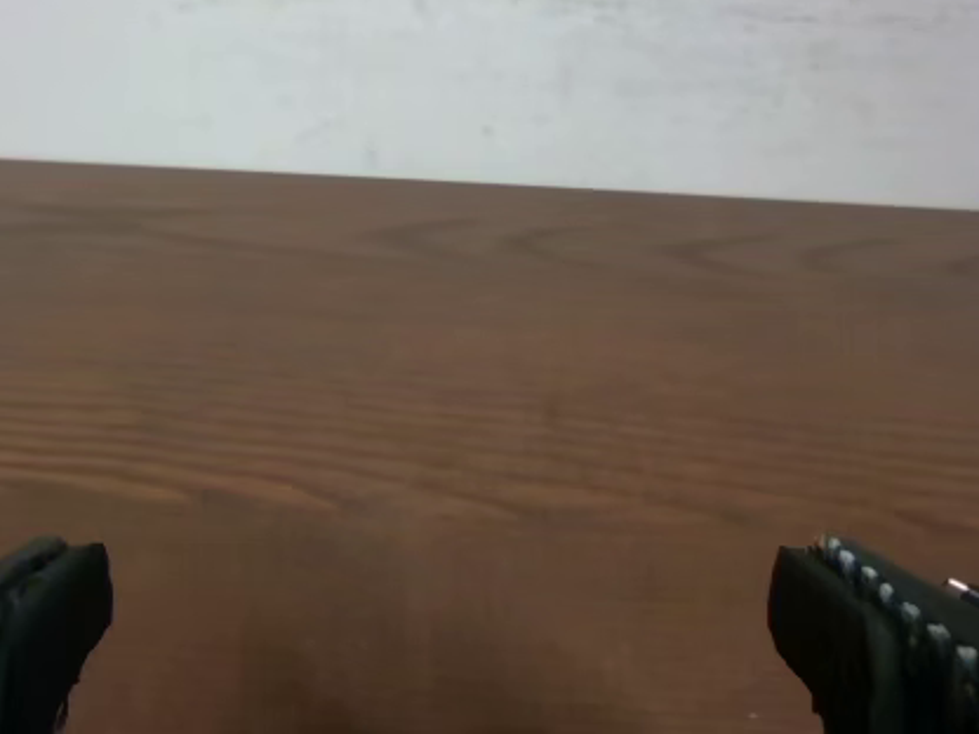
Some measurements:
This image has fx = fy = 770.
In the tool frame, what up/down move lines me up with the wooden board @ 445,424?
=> Down by 5.3 in
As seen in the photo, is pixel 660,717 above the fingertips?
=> No
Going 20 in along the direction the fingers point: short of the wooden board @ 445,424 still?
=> No
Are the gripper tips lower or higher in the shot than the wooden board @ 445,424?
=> Lower
